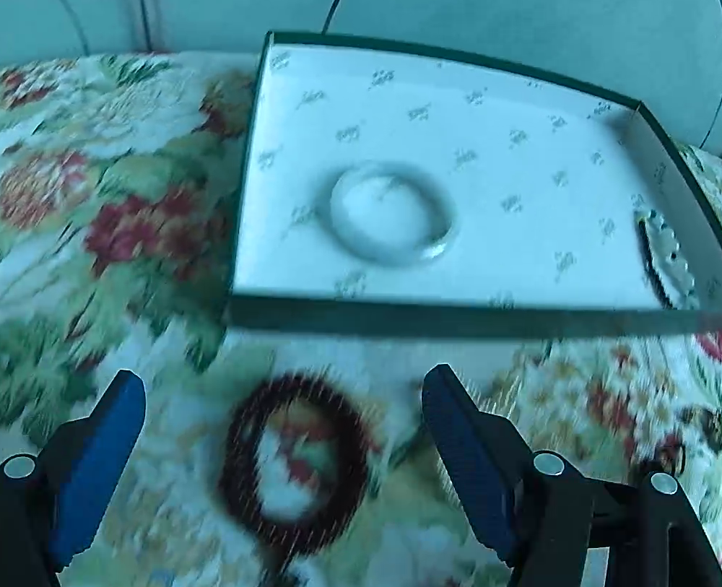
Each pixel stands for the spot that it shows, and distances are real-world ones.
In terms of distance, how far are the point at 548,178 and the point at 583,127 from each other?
0.322 ft

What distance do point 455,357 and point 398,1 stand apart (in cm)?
28.7

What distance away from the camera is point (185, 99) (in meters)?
0.260

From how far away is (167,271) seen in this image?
192 millimetres

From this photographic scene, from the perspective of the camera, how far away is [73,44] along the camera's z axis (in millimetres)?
299

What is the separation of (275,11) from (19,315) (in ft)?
0.991

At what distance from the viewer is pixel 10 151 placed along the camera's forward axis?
21.4 centimetres

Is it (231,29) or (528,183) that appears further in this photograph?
(231,29)

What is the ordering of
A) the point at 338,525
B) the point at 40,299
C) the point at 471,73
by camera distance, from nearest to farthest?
the point at 338,525 → the point at 40,299 → the point at 471,73

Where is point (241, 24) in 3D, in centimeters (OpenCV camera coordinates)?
(-9.3, -22.8, 31.4)

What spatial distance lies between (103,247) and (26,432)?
3.92 inches

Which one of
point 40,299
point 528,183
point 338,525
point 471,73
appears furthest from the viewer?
point 471,73

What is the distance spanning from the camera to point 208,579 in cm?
13.0

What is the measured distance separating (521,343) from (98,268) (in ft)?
0.684

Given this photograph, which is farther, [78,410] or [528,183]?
[528,183]

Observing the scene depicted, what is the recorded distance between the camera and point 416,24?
1.067 ft

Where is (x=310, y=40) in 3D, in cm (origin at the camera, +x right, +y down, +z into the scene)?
(-2.9, -17.3, 26.7)

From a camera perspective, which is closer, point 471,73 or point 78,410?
point 78,410

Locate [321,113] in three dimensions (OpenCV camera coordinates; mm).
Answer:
(-23, -115, 267)

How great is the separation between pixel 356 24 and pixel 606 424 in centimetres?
34.2

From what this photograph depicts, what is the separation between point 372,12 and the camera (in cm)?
31.5

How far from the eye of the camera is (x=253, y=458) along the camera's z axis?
156 mm

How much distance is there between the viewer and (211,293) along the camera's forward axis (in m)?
0.190
